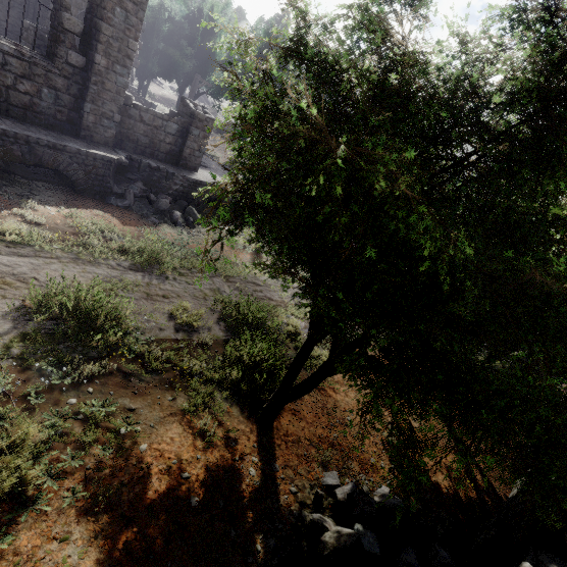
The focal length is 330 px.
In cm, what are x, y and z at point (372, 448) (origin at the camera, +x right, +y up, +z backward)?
(207, -383, -746)

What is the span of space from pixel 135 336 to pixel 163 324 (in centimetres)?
79

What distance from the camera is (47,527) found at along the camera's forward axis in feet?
12.1

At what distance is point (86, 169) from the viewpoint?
1190 cm

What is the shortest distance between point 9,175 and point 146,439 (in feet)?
35.0

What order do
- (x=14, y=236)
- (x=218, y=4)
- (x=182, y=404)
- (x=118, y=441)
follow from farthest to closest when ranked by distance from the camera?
(x=218, y=4)
(x=14, y=236)
(x=182, y=404)
(x=118, y=441)

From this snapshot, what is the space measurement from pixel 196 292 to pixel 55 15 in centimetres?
1014

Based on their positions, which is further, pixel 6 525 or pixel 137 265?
pixel 137 265

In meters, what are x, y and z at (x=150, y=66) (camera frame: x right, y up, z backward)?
(-10.81, 17.59, -27.08)

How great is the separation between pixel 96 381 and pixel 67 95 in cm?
1150

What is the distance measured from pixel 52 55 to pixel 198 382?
1228cm

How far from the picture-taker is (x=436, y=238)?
213 centimetres

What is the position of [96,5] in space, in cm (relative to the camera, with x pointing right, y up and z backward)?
(-639, 948, -1145)

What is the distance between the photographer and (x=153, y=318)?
7.77 m

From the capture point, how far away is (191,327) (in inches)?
322

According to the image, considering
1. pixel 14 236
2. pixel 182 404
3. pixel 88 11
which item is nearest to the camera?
pixel 182 404

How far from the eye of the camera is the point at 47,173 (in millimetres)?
12457

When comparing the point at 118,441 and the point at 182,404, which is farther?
the point at 182,404

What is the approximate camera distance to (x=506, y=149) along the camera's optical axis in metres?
3.10

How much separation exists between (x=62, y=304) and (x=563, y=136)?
25.4 ft

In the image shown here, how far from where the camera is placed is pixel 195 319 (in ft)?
27.7

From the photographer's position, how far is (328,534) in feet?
15.7

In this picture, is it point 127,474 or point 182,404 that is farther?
point 182,404
